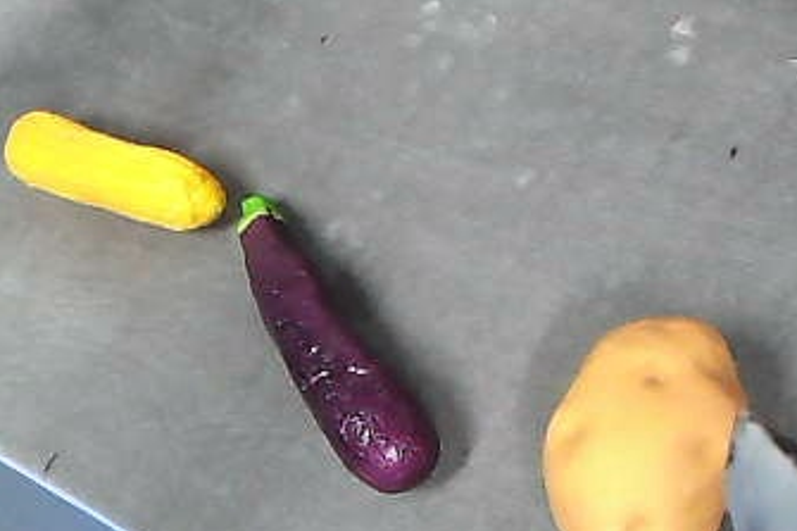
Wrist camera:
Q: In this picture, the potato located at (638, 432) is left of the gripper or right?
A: right
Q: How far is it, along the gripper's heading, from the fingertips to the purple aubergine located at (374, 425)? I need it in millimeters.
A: 238 millimeters
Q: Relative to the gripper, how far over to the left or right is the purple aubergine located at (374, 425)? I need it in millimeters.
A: right: 6 millimeters
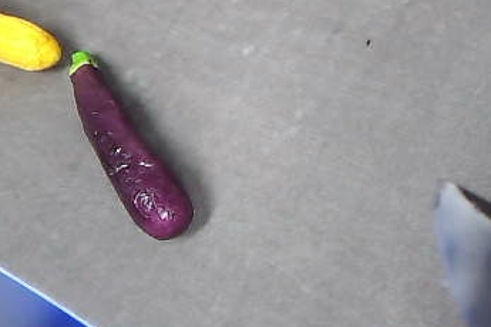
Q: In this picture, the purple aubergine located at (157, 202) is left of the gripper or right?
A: left
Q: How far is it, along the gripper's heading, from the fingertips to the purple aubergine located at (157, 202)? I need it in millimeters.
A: 225 millimeters
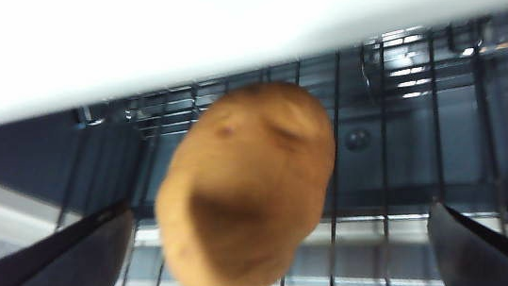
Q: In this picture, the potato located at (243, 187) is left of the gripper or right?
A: left
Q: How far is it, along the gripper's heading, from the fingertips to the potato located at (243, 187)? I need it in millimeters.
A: 16 millimeters
